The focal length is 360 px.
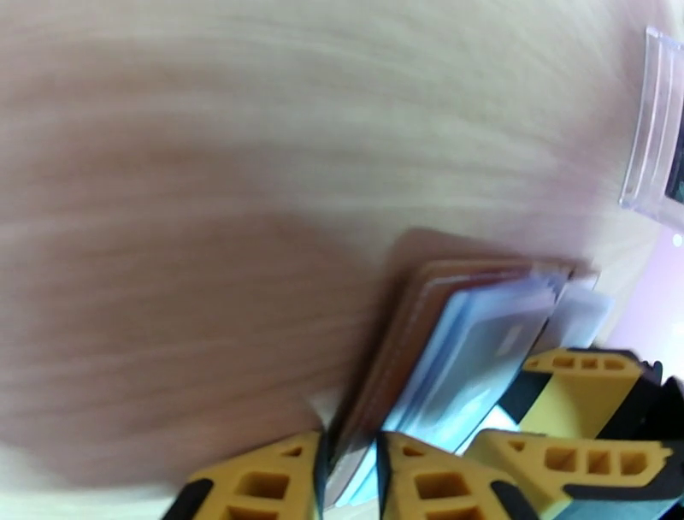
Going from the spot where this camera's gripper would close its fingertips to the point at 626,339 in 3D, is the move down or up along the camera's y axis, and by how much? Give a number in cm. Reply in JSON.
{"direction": "down", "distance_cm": 9.7}

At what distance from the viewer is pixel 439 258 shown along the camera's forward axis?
0.255 feet

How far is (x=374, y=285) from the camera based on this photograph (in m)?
0.070

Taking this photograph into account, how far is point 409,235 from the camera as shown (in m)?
0.069

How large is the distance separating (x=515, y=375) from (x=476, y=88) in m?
0.108

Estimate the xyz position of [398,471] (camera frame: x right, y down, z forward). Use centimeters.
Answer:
(1.1, 4.4, 6.7)

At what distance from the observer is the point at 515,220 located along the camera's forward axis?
8.9 cm

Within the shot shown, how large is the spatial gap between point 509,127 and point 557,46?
3.1 centimetres

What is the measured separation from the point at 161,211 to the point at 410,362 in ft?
0.204

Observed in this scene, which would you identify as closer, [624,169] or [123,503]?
[123,503]

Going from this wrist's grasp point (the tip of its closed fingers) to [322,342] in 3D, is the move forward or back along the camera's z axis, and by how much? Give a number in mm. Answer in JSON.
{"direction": "back", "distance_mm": 19}

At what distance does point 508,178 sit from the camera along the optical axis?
77 millimetres

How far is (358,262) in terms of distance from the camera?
0.065 metres

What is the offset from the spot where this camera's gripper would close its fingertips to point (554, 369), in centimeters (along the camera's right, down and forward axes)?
(7.8, -0.9, 2.6)

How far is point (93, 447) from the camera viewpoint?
52mm

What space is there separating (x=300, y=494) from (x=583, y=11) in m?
0.141

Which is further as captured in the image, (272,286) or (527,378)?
(527,378)

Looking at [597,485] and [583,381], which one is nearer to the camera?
[597,485]

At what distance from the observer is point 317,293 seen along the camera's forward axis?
64 millimetres

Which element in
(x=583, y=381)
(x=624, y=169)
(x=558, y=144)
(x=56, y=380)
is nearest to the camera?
(x=56, y=380)

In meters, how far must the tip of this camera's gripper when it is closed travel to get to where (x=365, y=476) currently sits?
0.023

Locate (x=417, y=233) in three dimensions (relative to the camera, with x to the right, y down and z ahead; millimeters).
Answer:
(14, -7, 70)

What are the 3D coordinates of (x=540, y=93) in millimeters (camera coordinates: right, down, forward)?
(47, -42, 69)

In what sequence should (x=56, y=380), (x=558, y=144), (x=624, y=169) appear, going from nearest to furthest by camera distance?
1. (x=56, y=380)
2. (x=558, y=144)
3. (x=624, y=169)

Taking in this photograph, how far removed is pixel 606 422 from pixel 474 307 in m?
0.099

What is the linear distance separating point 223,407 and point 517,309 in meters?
0.081

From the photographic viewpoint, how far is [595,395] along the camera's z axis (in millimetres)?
106
